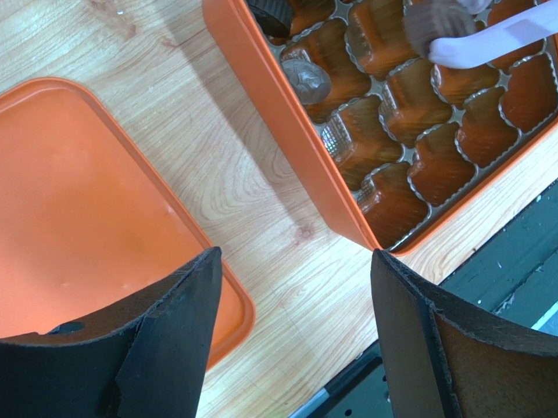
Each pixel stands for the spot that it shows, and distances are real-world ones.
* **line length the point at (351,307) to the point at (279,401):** 88 millimetres
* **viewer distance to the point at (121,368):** 65 millimetres
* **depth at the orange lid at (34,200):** 200 millimetres
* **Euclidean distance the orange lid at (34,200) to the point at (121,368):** 171 millimetres
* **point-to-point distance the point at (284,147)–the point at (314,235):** 67 millimetres
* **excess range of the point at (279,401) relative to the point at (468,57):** 112 millimetres
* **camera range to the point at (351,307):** 286 millimetres
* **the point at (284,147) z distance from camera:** 234 millimetres
